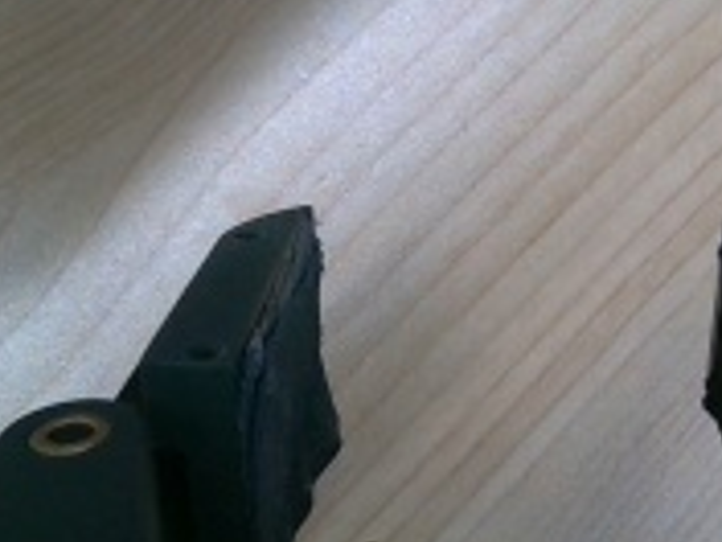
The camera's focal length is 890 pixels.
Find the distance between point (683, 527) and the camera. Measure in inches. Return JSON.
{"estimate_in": 5.3}
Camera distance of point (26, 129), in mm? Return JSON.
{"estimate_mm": 133}
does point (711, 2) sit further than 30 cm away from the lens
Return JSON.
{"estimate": false}
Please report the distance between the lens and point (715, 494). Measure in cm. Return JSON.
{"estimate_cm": 13.5}
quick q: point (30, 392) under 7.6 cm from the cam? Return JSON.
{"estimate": false}
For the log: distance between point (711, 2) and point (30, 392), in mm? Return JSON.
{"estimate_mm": 128}
